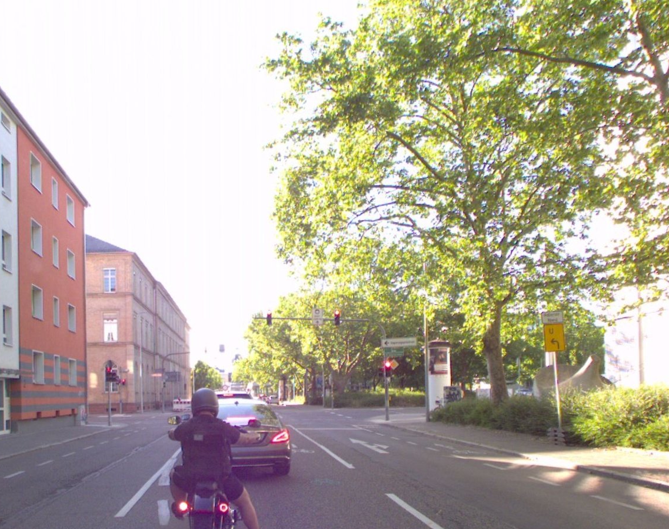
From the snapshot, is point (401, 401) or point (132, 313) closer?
point (132, 313)

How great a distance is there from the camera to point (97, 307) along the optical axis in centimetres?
4623

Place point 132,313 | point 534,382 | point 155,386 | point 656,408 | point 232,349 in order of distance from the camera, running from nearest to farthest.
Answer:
point 656,408 → point 534,382 → point 132,313 → point 232,349 → point 155,386

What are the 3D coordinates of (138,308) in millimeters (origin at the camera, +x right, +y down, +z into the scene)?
(-17754, 3614, 49626)

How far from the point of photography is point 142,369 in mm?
46193

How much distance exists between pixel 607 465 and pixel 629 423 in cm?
272

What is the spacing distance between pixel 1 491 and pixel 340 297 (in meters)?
42.6

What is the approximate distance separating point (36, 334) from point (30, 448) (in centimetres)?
803

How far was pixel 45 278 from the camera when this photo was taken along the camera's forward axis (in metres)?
23.8

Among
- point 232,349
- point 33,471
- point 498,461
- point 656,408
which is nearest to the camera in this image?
point 33,471

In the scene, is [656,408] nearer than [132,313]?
Yes

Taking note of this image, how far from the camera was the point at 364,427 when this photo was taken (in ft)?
81.2

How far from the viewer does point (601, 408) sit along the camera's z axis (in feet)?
49.0

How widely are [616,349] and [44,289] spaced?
104 feet

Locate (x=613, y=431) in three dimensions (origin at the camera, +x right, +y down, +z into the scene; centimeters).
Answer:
(639, 394, 1424)

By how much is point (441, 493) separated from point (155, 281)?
54.4m

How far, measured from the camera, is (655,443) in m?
13.0

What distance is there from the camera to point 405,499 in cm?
793

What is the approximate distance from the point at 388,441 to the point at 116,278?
36.0m

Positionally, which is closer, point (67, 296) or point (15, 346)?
point (15, 346)

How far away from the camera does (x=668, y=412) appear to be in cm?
1389

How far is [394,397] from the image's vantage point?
5263 cm

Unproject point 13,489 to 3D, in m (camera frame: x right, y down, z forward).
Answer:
(-5.43, 3.67, 8.40)
